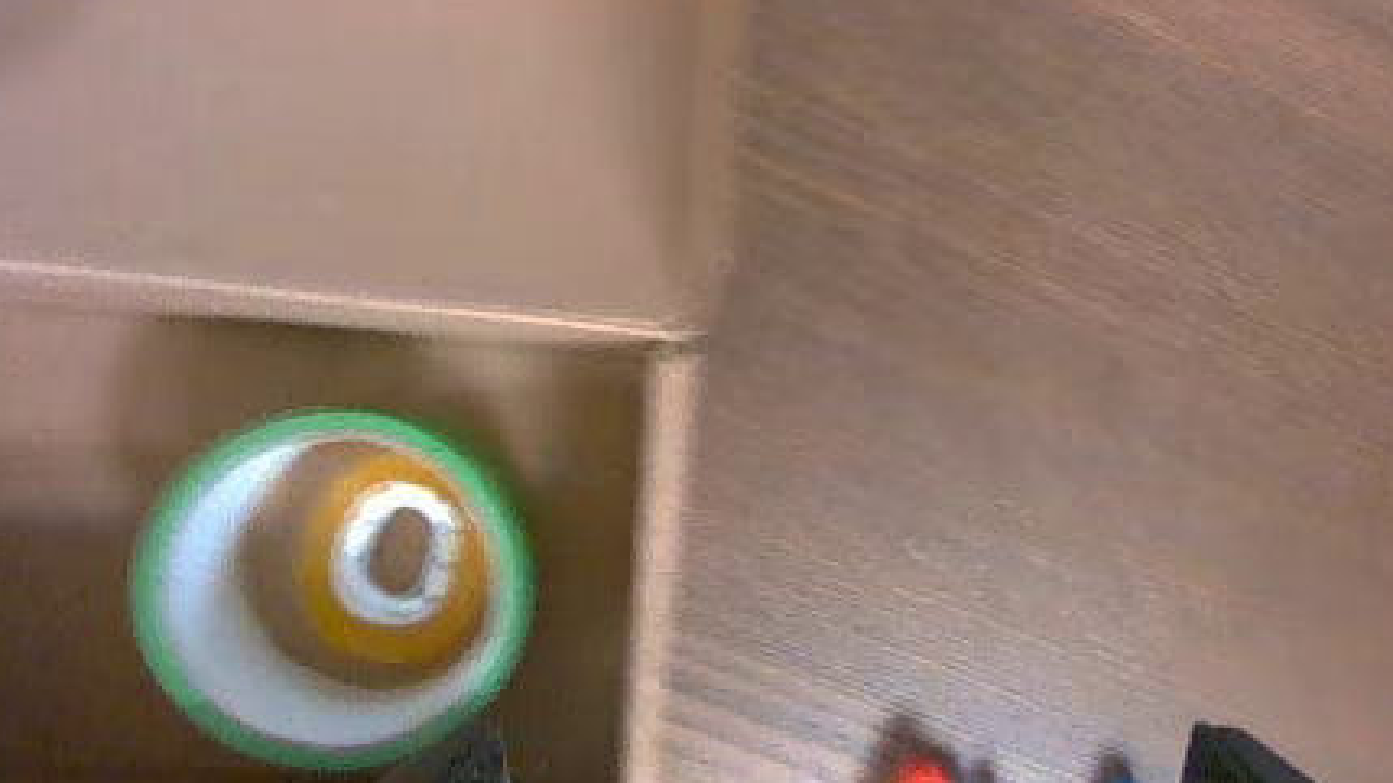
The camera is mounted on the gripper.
the green tape roll at <297, 716> width estimate (cm):
9.3
the smaller amber tape roll at <420, 644>/the box at <274, 102> closer to camera:
box
the green tape roll at <297, 716> depth value (cm):
27.0
distance the box at <274, 102> to the green tape roll at <297, 716> (cm):
15.4
